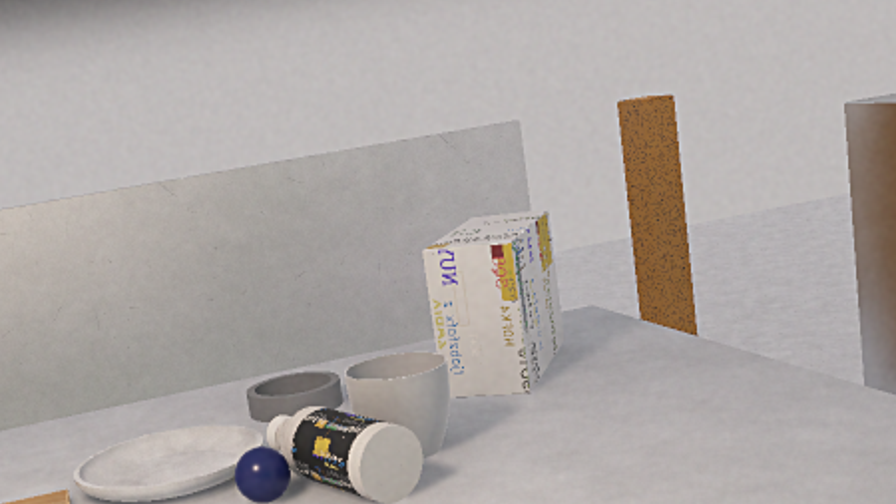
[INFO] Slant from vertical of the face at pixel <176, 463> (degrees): 89
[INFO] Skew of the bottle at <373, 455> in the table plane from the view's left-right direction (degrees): 50
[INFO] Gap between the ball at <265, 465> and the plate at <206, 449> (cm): 2.5
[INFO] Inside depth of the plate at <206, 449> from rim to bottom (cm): 1.7
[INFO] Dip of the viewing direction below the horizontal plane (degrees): 9
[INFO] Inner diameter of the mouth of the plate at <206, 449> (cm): 15.1
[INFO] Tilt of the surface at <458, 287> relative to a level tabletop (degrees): 90
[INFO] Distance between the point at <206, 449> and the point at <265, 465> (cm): 18.1
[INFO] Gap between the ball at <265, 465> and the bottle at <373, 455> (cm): 0.6
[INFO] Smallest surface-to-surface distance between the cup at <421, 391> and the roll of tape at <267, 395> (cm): 12.7
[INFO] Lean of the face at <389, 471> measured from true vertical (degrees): 0
